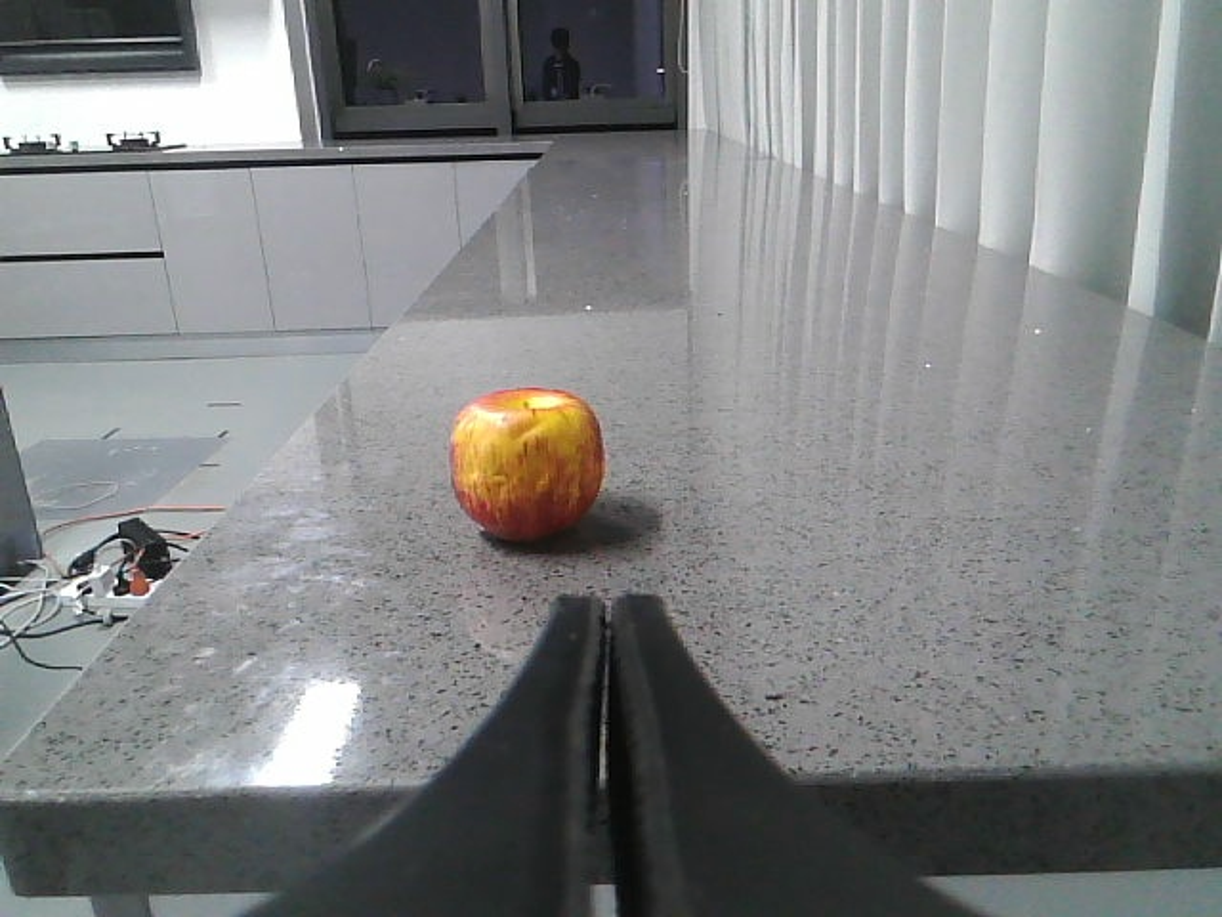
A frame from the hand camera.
The camera is separated from the apple by forty-two centimetres.
To grasp the apple, the gripper must open about seven centimetres.
